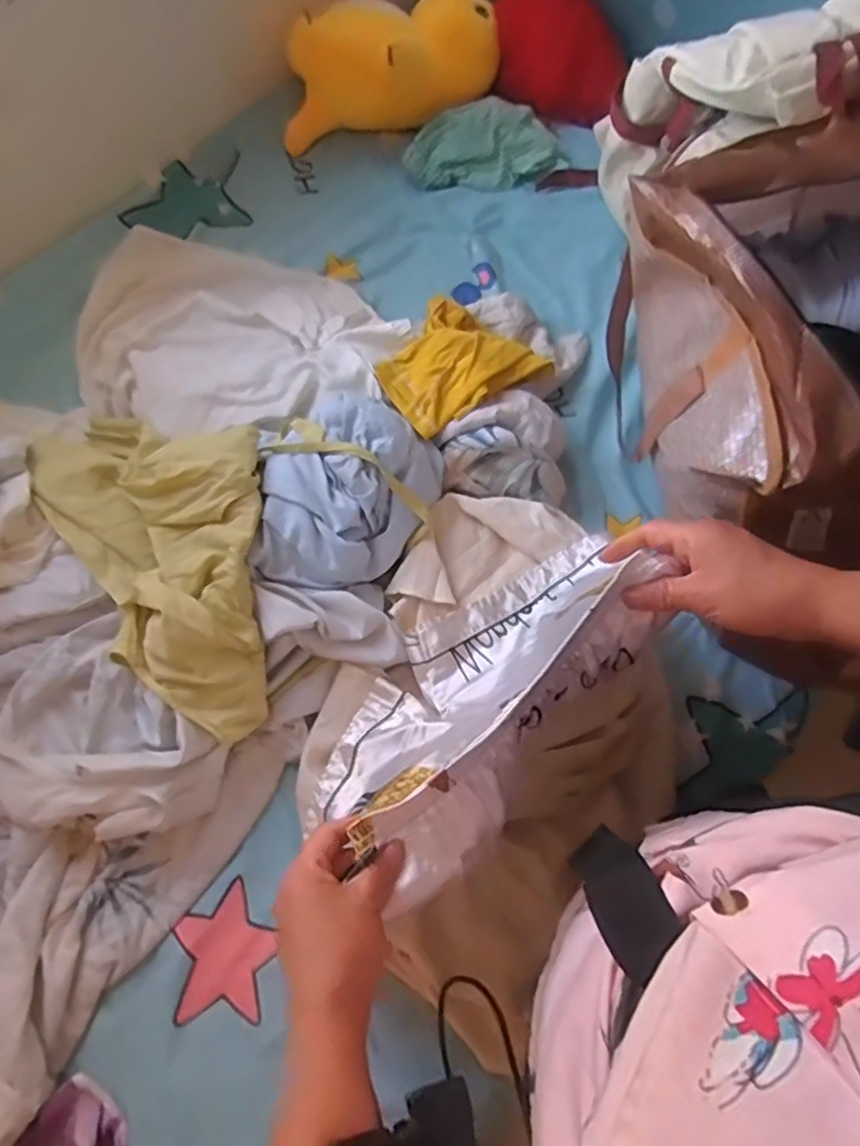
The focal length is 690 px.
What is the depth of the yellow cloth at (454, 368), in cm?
87.8
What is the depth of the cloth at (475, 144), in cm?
105.7
